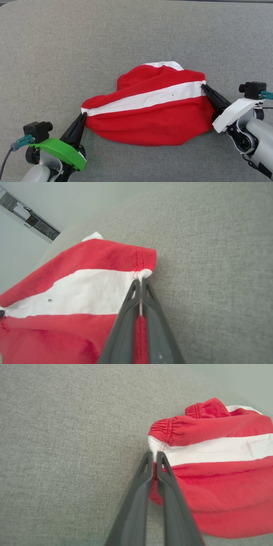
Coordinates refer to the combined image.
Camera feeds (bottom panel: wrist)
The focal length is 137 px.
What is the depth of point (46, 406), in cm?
13.2
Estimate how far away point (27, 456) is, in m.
0.108
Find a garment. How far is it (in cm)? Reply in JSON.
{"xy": [223, 469], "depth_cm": 15.5}
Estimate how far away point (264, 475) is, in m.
0.183
